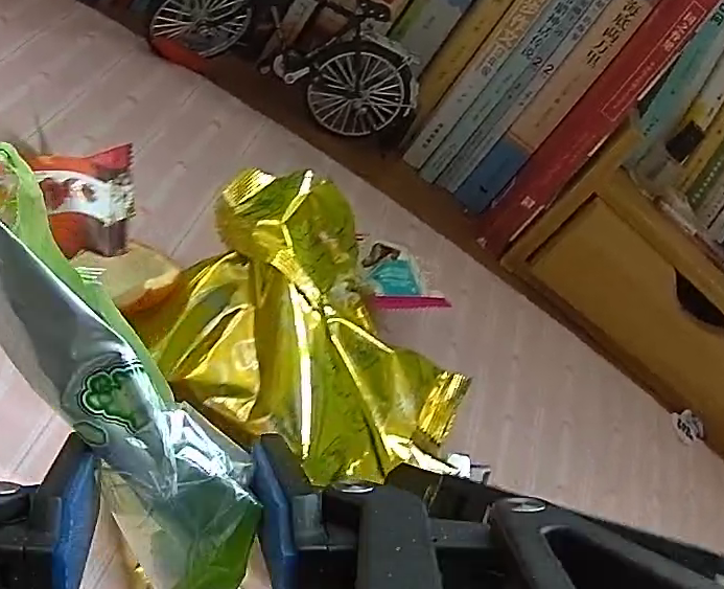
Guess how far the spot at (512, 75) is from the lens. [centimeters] About 47.2 cm.
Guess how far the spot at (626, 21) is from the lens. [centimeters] About 43.6 cm.
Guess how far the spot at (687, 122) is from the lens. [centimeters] About 49.4 cm.
